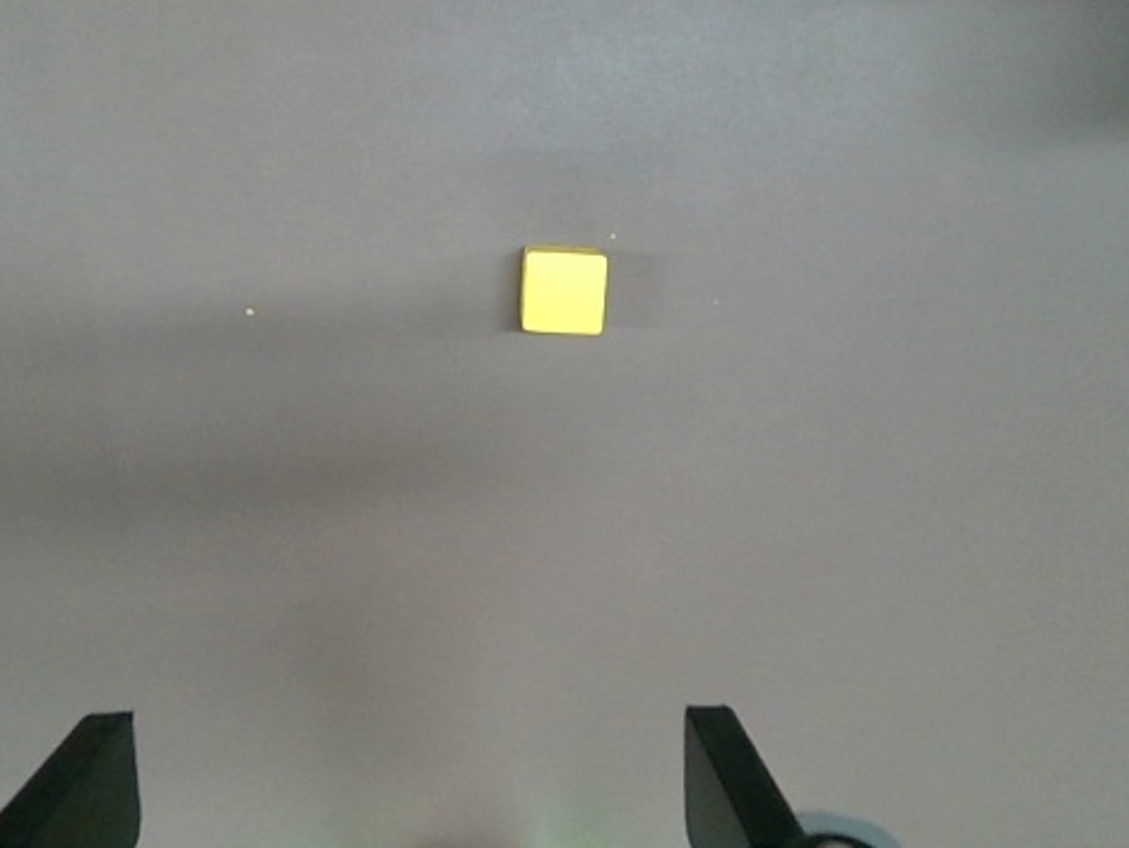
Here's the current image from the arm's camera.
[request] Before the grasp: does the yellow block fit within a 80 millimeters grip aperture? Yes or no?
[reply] yes
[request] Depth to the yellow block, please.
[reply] 577 millimeters
